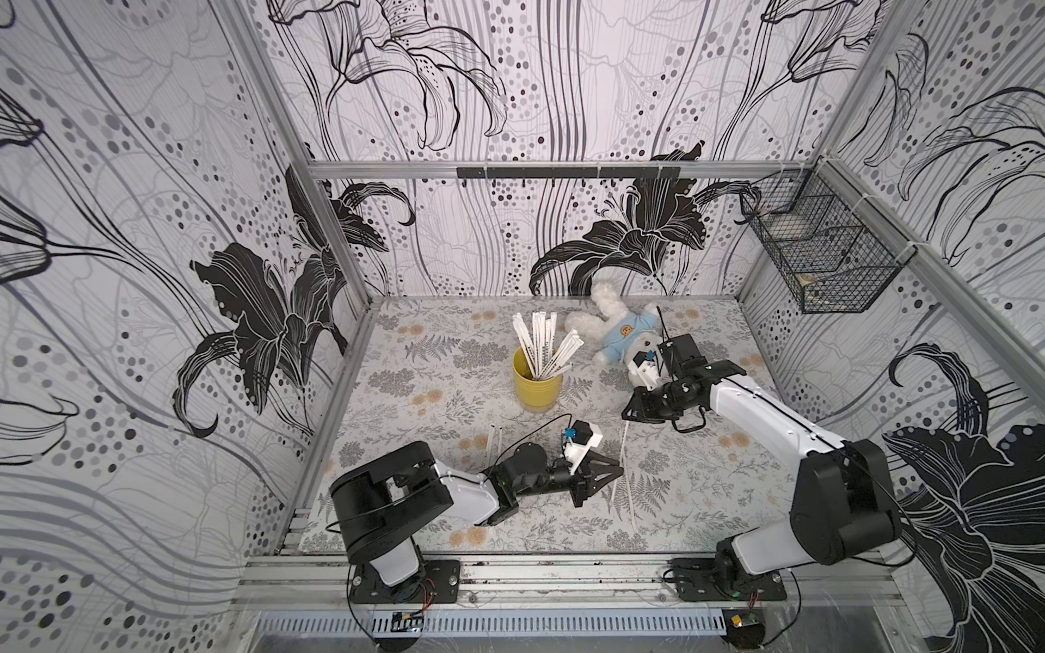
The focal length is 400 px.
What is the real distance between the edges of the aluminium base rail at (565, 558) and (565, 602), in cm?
7.2
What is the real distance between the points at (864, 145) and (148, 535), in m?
1.45
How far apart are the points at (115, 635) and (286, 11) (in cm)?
101.5
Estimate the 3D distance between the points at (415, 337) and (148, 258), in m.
0.64
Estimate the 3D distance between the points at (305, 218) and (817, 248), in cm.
121.1
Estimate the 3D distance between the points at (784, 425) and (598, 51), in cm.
74.7
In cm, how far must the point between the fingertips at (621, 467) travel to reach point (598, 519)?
15.7
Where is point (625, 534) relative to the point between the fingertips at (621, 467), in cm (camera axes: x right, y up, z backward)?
2.1, -15.5, -5.6
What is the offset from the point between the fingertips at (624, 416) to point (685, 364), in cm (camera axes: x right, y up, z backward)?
7.2, 12.4, 16.2
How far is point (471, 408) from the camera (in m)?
1.00
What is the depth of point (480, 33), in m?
0.75
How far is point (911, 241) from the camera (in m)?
0.69
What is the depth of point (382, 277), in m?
1.22
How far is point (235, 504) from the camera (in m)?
0.76
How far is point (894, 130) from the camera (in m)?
0.76
